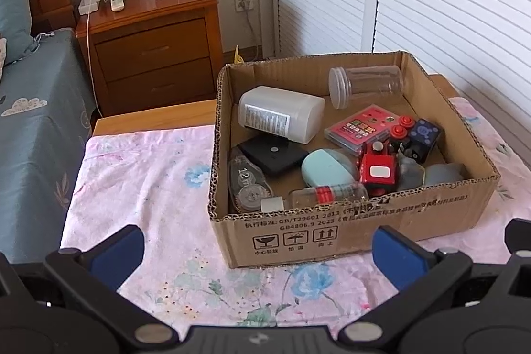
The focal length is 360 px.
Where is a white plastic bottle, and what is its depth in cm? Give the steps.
Position in the image: (280, 113)
Edge pixels: (238, 104), (321, 122)
Size in the image = √((321 - 238)² + (122 - 104)²) = 85 px
Physical size ≈ 9.2 cm
Depth = focal length × physical size / size in the image = 360 × 9.2 / 85 = 39.0 cm
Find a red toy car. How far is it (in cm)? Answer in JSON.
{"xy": [378, 170], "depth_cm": 29.9}
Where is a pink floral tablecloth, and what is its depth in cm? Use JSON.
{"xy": [148, 172], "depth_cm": 40.5}
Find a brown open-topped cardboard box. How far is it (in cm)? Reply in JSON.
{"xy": [358, 230], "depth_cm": 27.7}
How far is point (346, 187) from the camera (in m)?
0.295
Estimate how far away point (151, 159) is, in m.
0.422
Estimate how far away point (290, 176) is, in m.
0.358
